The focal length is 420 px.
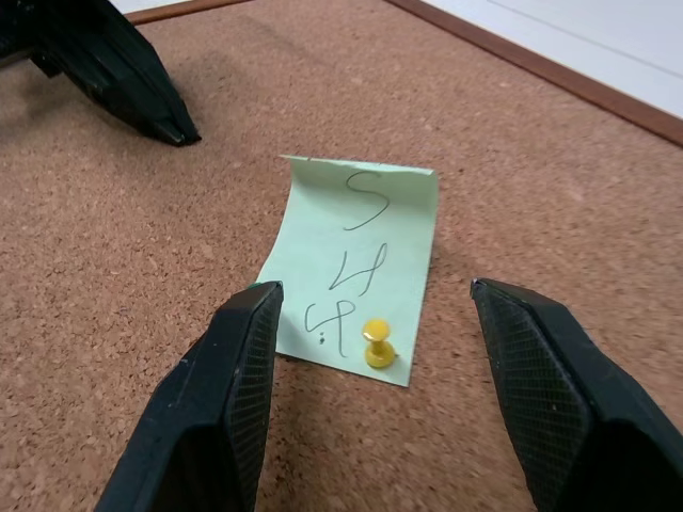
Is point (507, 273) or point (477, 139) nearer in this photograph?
point (507, 273)

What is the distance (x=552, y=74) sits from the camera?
0.212 metres

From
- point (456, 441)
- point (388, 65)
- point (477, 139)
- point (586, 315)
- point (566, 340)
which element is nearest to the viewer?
point (566, 340)

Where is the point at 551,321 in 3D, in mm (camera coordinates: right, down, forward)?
(40, 12, 77)

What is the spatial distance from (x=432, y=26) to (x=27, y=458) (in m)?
0.285

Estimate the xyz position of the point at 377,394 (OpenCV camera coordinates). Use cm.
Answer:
(1.0, 3.5, 10.6)

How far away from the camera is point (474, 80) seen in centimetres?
21.2

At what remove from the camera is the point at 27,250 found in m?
0.139

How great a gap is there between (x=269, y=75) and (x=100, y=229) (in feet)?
0.402

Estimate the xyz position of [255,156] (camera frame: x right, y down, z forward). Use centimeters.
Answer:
(-3.3, -4.1, 17.2)

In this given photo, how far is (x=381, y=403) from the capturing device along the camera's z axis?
0.342 feet

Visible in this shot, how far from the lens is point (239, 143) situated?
0.178m

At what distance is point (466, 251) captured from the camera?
0.136m

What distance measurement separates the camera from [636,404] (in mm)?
60

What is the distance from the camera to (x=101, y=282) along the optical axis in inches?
5.12

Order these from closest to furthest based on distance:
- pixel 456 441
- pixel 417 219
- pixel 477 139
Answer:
pixel 456 441, pixel 417 219, pixel 477 139

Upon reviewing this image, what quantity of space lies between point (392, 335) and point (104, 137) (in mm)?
156

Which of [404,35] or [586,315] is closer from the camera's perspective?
[586,315]

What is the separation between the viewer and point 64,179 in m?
0.164

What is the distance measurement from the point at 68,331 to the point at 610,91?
0.245 meters

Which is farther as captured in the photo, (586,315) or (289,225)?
(289,225)

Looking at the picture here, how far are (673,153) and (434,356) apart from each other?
0.144 metres

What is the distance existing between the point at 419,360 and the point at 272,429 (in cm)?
4.2
